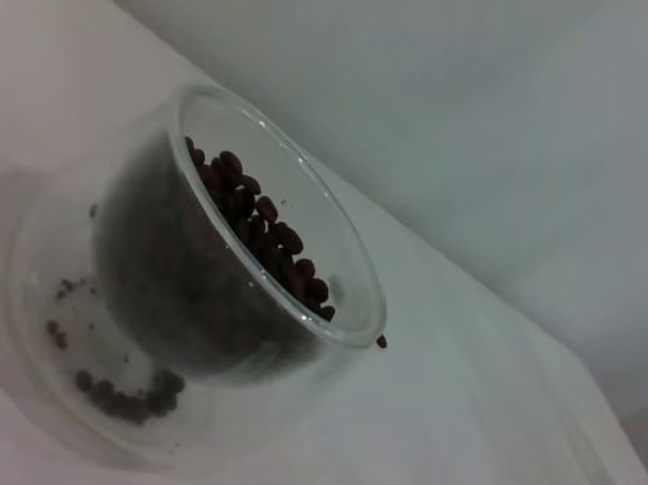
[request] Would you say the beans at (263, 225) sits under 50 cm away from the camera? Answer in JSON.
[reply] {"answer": true}
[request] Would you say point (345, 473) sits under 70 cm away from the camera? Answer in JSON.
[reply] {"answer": true}
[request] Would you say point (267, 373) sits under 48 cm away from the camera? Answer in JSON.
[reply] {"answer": true}
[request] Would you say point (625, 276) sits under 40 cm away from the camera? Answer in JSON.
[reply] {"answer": false}
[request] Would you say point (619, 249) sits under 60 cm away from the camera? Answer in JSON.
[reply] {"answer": false}
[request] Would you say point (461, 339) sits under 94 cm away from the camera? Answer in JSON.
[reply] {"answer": true}
